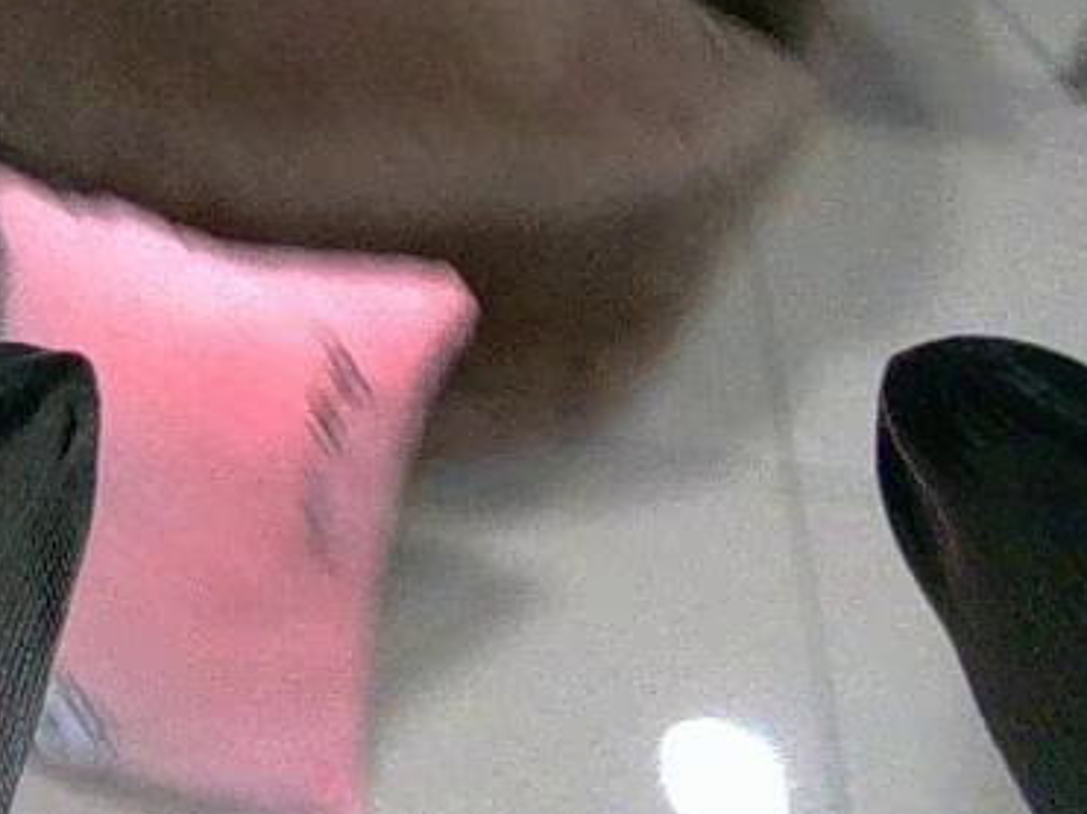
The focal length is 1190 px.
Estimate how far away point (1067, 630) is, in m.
0.078
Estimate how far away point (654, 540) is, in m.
0.960
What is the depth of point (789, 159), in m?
0.870
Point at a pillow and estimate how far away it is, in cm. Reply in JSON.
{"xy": [265, 376], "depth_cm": 64.5}
